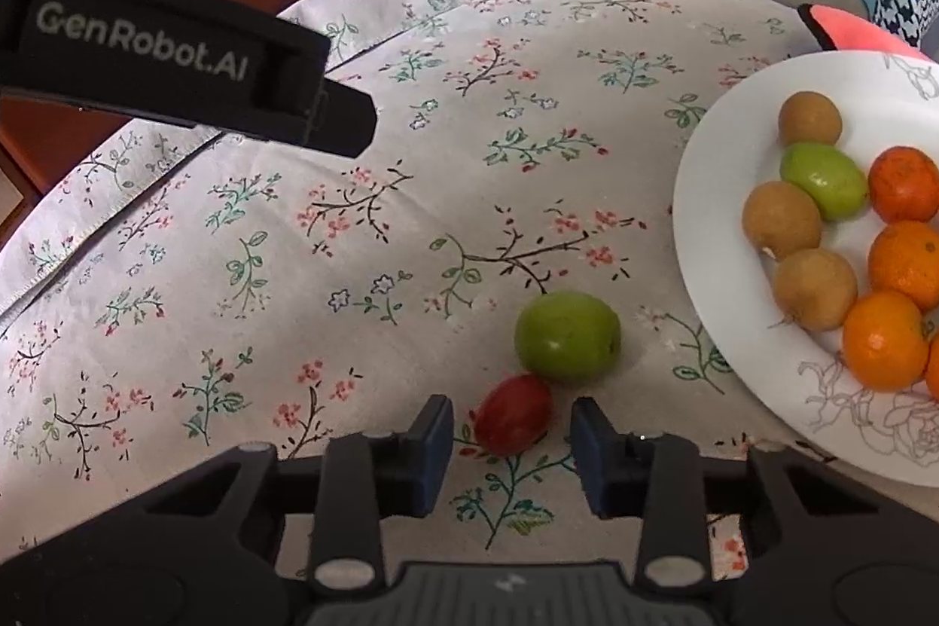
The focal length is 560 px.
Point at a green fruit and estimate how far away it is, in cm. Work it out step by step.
Location: (568, 334)
Edge pixels: (514, 330), (620, 344)
Apparent span = √((620 - 514)² + (344 - 330)²) = 107 px
Actual span ≈ 3.3 cm
Distance from the camera = focal length · actual span / apparent span = 560 · 3.3 / 107 = 17.3 cm
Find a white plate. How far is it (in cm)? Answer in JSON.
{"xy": [713, 299], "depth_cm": 18.0}
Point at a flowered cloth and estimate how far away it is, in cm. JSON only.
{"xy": [367, 224], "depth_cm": 23.9}
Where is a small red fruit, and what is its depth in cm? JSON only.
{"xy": [515, 413], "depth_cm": 16.2}
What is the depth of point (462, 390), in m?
0.185
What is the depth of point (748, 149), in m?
0.213
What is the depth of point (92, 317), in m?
0.243
